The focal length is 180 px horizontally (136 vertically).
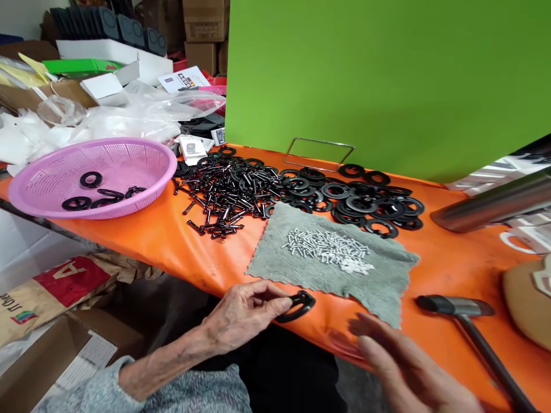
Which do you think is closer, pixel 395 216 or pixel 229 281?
pixel 229 281

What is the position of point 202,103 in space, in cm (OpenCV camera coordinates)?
(-24.5, -47.7, 57.9)

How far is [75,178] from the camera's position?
323mm

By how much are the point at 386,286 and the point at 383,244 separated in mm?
94

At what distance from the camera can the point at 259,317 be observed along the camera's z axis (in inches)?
7.94

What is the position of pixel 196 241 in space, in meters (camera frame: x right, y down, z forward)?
(-0.148, 0.092, 0.320)

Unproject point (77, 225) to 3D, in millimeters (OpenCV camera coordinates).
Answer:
(-417, 58, 271)

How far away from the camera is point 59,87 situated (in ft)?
1.040

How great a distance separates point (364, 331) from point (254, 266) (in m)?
0.157

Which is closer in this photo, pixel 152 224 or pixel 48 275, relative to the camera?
pixel 152 224

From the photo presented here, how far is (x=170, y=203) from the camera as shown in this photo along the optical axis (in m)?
0.367

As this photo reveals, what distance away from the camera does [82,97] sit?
0.398m

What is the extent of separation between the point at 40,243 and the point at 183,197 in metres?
0.598

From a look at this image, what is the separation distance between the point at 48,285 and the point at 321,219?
31.25 inches

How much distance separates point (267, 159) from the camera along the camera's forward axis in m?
0.556

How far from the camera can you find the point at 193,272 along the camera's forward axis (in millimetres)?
282

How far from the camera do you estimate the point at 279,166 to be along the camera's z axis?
54.0 cm

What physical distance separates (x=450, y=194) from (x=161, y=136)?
30.73 inches

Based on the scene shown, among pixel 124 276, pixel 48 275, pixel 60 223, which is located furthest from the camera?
pixel 124 276

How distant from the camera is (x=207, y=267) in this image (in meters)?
0.293

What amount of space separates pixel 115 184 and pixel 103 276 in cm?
43.7

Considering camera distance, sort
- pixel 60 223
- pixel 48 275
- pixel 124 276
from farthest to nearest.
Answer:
pixel 124 276 → pixel 48 275 → pixel 60 223

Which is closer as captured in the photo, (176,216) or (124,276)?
(176,216)
